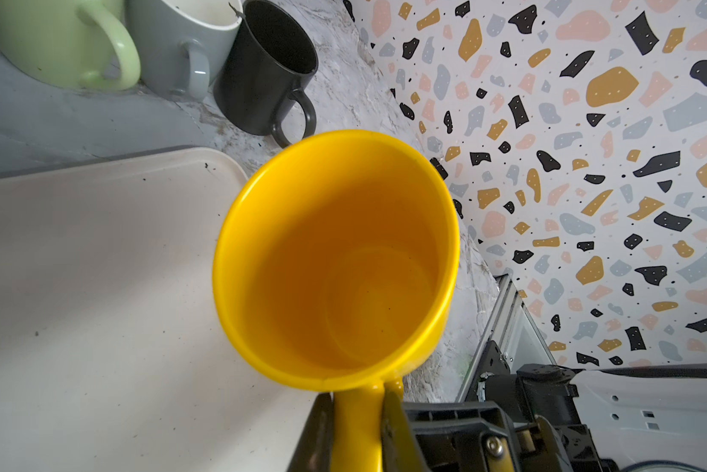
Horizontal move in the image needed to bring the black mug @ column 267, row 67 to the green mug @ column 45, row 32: left.
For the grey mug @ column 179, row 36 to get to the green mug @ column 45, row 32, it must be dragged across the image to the left.
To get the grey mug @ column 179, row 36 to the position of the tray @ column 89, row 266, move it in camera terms 6 centimetres left, 17 centimetres down and 1 centimetre back.
